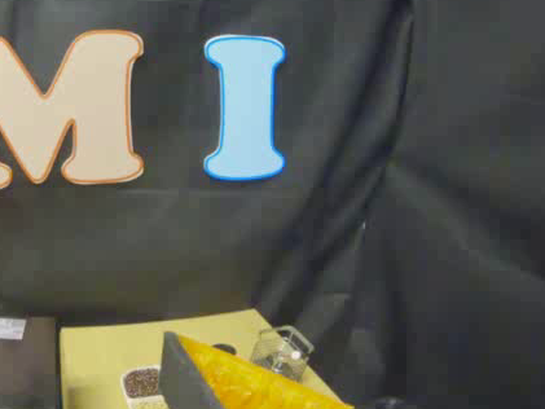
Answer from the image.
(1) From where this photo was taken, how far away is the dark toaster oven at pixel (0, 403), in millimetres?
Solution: Approx. 302 millimetres
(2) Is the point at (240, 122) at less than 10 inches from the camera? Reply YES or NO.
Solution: NO
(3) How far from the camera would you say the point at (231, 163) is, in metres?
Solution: Approx. 0.810 metres
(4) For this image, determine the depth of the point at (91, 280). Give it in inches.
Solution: Approx. 29.4 inches
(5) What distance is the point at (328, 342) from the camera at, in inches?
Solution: Approx. 45.2 inches
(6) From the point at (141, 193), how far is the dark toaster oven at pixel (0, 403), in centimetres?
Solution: Approx. 51.1 centimetres
